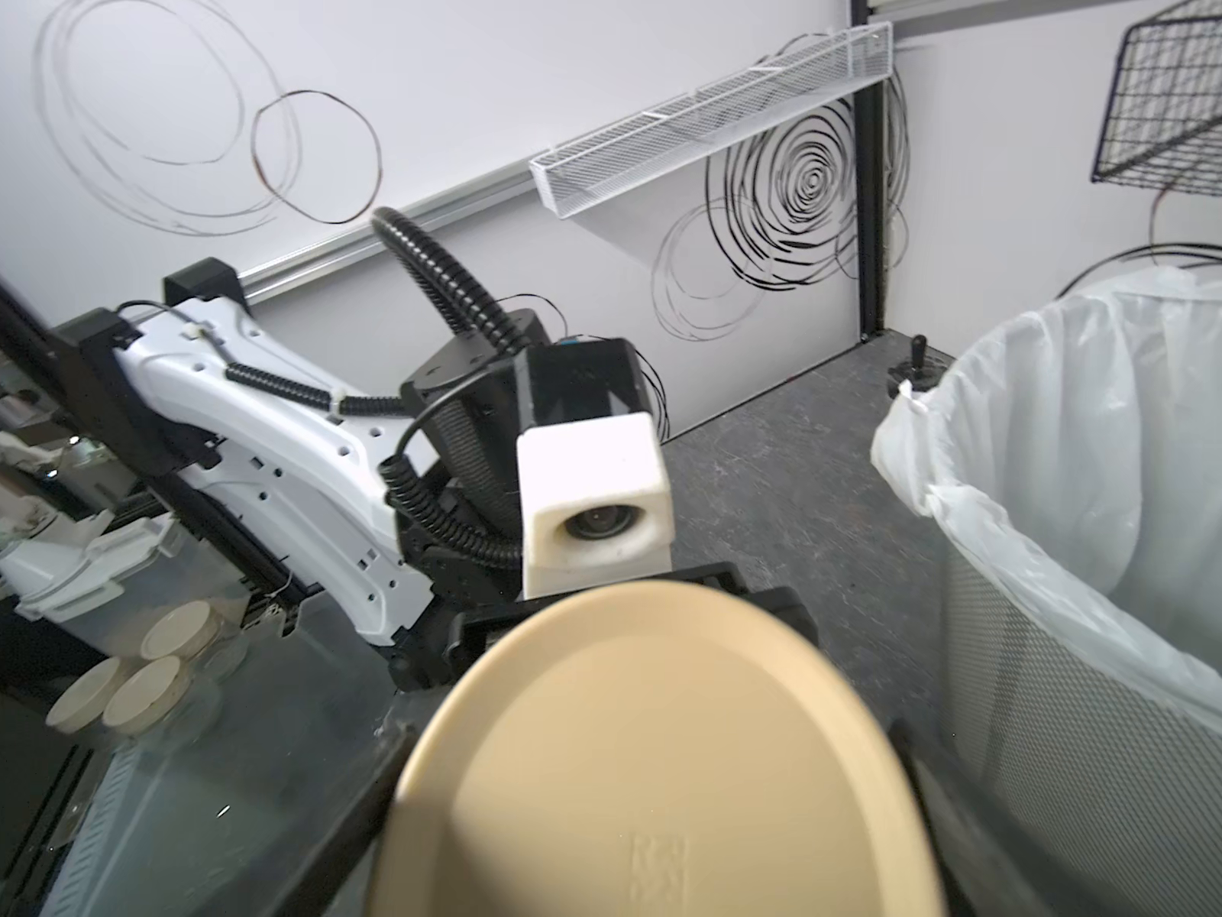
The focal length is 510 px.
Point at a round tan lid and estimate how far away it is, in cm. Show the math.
Location: (652, 762)
Edges: (415, 749), (890, 749)
Size in pixels = 890 - 415 = 475 px
Physical size ~ 6.9 cm
Depth = focal length * physical size / size in pixels = 510 * 6.9 / 475 = 7.4 cm
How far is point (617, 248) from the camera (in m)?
0.710
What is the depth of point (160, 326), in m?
0.278
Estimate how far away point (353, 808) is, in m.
0.069
